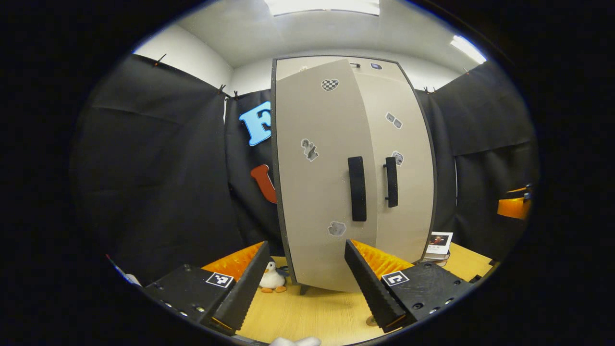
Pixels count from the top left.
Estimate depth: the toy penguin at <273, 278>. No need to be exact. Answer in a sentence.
The depth is 523 millimetres.

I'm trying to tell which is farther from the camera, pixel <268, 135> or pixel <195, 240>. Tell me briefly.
Probably pixel <268, 135>.

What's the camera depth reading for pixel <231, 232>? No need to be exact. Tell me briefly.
Estimated at 908 millimetres.

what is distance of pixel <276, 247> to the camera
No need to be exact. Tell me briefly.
Estimated at 1052 millimetres.

